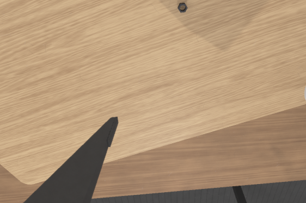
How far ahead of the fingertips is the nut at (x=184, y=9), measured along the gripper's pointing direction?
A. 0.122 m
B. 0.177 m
B.
